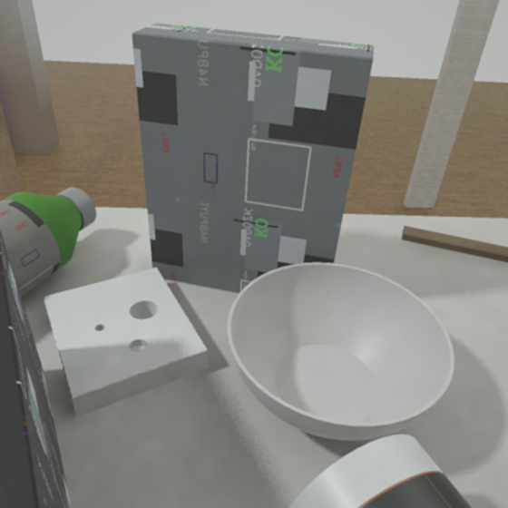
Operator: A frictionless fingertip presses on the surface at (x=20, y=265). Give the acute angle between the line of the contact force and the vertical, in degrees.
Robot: 76
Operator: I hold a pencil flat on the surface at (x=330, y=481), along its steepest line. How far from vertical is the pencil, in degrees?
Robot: 56
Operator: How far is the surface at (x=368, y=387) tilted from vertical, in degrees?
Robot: 90
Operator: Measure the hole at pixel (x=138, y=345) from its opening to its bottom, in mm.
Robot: 5
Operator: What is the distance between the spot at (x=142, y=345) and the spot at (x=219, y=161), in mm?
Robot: 111
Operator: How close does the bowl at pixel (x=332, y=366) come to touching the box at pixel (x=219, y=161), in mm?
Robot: 9
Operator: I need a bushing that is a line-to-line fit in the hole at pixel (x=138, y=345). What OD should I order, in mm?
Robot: 10
